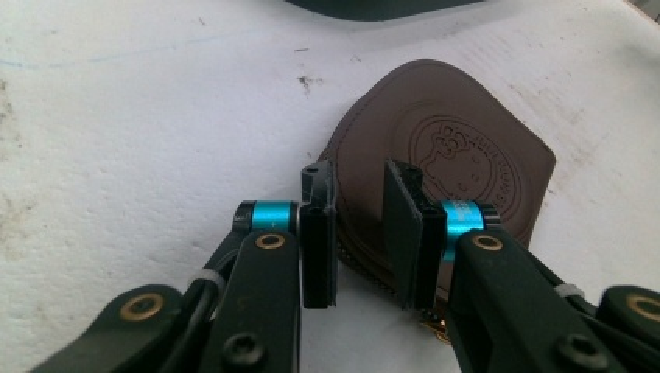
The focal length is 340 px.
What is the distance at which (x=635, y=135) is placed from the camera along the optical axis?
247mm

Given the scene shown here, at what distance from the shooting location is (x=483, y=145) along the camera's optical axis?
5.16 inches

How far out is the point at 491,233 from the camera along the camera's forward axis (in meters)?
0.075

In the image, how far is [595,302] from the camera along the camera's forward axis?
15.1 centimetres

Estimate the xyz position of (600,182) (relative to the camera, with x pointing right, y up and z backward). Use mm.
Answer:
(163, 2, -202)

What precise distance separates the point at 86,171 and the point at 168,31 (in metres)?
0.080

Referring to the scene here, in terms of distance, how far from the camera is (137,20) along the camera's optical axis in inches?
6.03

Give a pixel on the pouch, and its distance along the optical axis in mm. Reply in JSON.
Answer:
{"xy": [442, 163], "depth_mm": 121}

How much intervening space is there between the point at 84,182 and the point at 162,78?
0.179 feet

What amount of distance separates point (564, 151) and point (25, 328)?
10.24 inches

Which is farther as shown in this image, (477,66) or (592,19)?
(592,19)

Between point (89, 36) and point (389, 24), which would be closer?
point (89, 36)

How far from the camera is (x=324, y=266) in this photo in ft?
0.262

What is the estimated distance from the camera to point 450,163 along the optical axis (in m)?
0.122

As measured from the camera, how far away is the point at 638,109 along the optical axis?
271mm

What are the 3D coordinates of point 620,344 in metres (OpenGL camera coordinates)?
(0.046, -0.025, -0.053)

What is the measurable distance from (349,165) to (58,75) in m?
0.116

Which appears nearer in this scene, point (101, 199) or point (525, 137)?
point (101, 199)
